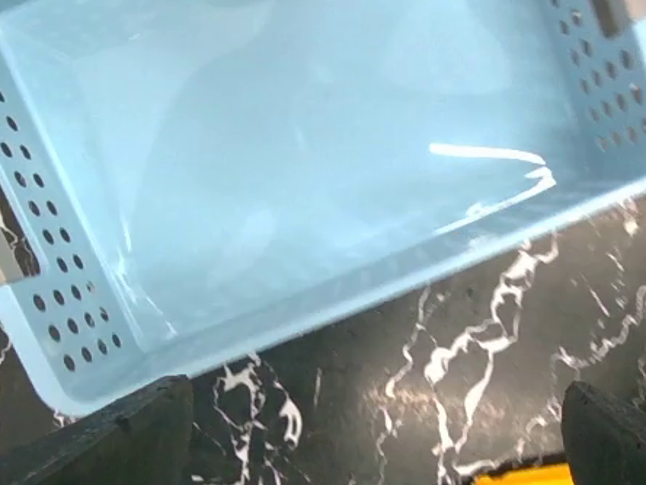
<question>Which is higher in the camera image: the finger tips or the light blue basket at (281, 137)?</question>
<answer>the light blue basket at (281, 137)</answer>
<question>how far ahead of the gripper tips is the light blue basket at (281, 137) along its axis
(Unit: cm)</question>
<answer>20.2 centimeters</answer>
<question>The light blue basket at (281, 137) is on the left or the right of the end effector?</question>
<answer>left</answer>
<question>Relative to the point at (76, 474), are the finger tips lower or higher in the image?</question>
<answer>higher</answer>
